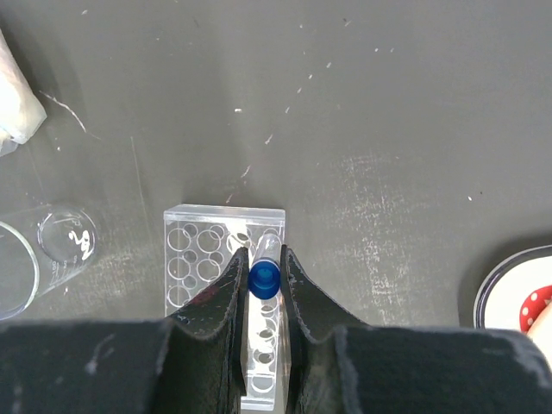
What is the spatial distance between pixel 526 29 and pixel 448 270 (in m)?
0.17

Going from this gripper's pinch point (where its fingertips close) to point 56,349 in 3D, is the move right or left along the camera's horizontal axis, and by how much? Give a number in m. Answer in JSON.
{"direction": "left", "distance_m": 0.018}

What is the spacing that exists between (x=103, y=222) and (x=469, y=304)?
27.7cm

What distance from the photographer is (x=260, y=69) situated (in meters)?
0.23

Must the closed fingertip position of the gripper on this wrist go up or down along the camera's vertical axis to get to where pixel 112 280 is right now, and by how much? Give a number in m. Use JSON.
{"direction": "down", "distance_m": 0.033}

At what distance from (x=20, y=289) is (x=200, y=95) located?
0.20 m

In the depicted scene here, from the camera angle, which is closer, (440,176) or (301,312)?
(301,312)

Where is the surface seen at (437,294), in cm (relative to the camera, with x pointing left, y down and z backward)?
(-12.0, 6.3, -24.8)

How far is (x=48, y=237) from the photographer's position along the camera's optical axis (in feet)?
0.81

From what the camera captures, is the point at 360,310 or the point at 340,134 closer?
the point at 340,134

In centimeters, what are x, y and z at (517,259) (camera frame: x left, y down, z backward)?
(-16.4, 3.3, -22.7)

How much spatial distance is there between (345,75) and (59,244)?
23.8 cm

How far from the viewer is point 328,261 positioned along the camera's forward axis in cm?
24.6

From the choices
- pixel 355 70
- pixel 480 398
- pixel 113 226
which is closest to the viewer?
pixel 480 398

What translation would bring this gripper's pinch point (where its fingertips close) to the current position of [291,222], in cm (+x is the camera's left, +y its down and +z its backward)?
(-1.5, -1.1, -9.3)

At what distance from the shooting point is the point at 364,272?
0.25 meters

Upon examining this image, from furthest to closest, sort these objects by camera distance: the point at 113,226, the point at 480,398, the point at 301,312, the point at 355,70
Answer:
the point at 113,226, the point at 355,70, the point at 301,312, the point at 480,398

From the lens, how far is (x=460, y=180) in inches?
9.25

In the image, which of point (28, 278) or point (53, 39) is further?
point (28, 278)

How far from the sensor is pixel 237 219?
0.21 meters

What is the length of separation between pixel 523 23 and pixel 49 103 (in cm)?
32.3

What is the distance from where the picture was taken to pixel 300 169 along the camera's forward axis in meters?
0.24

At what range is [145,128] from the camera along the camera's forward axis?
234 mm

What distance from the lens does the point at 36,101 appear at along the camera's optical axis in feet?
0.70

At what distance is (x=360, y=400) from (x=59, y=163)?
0.27 metres

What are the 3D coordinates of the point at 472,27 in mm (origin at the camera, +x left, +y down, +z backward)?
(-129, -120, -219)

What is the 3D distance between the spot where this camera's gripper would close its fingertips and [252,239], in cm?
6.7
